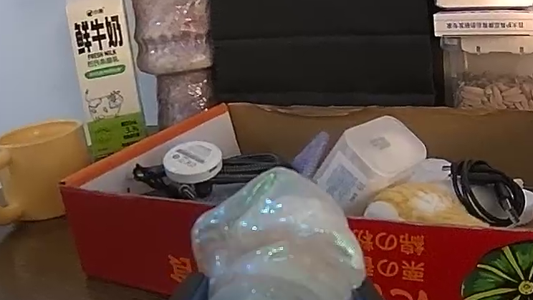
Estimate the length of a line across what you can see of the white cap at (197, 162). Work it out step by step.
Actual span ≈ 4.1 cm
Opposite edges: (163, 162), (222, 162)
Apparent span = 222 - 163 = 59 px
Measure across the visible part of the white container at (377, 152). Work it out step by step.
Actual span ≈ 4.2 cm
Opposite edges: (343, 133), (389, 185)
Apparent span = √((389 - 343)² + (185 - 133)²) = 69 px
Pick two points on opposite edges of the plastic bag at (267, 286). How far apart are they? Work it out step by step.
Actual span ≈ 3.8 cm
Opposite edges: (210, 292), (364, 278)
Apparent span = √((364 - 210)² + (292 - 278)²) = 155 px
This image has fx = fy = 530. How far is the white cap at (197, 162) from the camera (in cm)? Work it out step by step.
Depth = focal length · actual span / apparent span = 530 · 4.1 / 59 = 36.8 cm
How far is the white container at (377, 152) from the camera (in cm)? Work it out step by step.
Depth = focal length · actual span / apparent span = 530 · 4.2 / 69 = 32.3 cm
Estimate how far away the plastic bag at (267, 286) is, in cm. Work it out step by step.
Depth = focal length · actual span / apparent span = 530 · 3.8 / 155 = 13.0 cm
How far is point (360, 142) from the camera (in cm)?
32.0
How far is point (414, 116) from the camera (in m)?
0.448
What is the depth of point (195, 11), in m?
0.623
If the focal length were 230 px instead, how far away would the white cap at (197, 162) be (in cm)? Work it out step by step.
Depth = focal length · actual span / apparent span = 230 · 4.1 / 59 = 16.0 cm
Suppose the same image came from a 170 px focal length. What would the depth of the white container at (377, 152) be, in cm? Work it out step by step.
Depth = focal length · actual span / apparent span = 170 · 4.2 / 69 = 10.3 cm
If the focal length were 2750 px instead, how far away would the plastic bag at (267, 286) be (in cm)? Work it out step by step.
Depth = focal length · actual span / apparent span = 2750 · 3.8 / 155 = 67.4 cm
